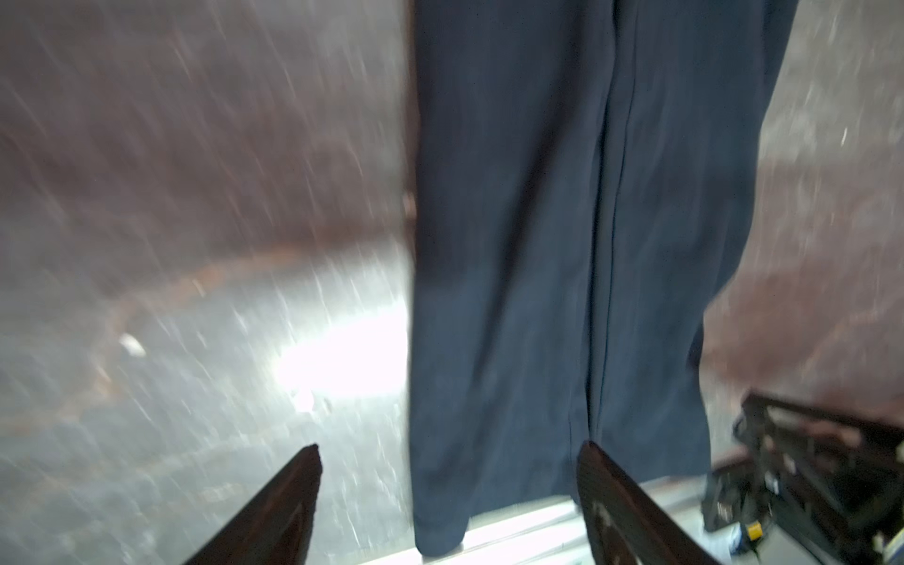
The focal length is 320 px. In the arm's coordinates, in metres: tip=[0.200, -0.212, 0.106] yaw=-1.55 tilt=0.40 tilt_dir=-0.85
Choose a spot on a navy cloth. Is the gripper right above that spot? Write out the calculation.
Navy cloth: pixel (591, 108)
Where the gripper would land: (398, 337)
Gap right in the picture ≈ 0.103 m
Gap up in the picture ≈ 0.116 m
Picture right, in the arm's axes = (cos(yaw), sin(yaw)) = (cos(-1.55), sin(-1.55)) = (0.021, -1.000)
Picture up, in the arm's axes = (-sin(yaw), cos(yaw)) = (1.000, 0.021)
Move = gap right × picture right + gap up × picture up = 0.103 × (0.021, -1.000) + 0.116 × (1.000, 0.021) = (0.118, -0.101) m
Target = tip + move = (0.200, -0.212) + (0.118, -0.101) = (0.318, -0.313) m
Distance to move = √(0.118² + (-0.101)²) = 0.155 m
Lined up (within 0.02 m)? 0.155 ≥ 0.02, so no
